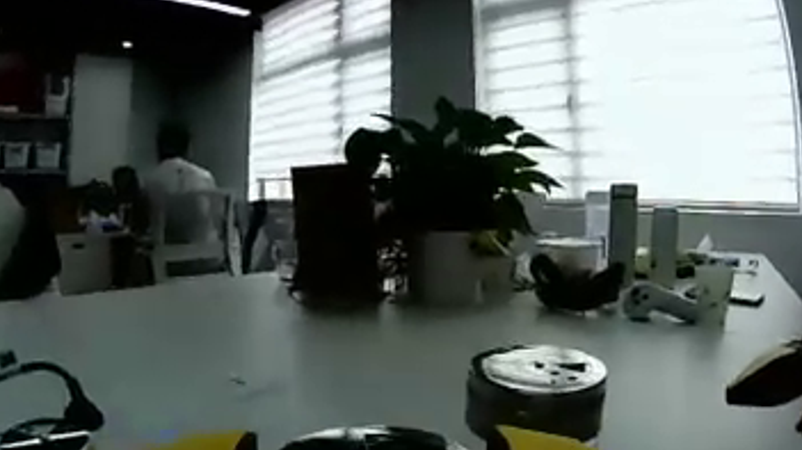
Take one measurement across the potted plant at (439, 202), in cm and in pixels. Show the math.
Physical size: about 30.2 cm
Endpoints: (380, 227), (536, 162)
Apparent size = sqrt((536 - 380)^2 + (227 - 162)^2) = 169 px
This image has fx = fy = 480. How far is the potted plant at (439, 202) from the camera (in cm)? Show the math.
Distance = focal length * physical size / apparent size = 480 * 30.2 / 169 = 85.8 cm
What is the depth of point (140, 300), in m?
0.817
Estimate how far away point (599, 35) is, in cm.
215.4
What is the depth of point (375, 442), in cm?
11.1
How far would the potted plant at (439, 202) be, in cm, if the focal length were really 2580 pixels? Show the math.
Distance = focal length * physical size / apparent size = 2580 * 30.2 / 169 = 461.0 cm
